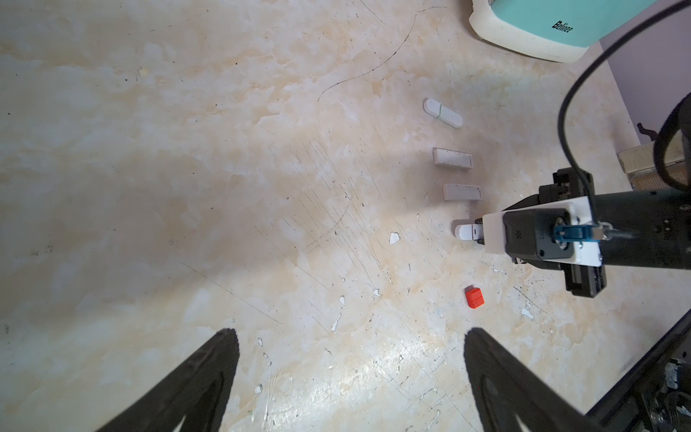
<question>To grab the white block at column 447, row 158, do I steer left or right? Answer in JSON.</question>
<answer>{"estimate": "right"}</answer>
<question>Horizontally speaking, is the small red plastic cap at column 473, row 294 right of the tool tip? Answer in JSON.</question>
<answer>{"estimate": true}</answer>
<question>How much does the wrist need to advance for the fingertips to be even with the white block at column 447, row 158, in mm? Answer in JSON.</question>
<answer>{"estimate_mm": 228}</answer>
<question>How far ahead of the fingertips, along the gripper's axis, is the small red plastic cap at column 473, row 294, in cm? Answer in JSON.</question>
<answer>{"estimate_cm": 13.7}</answer>
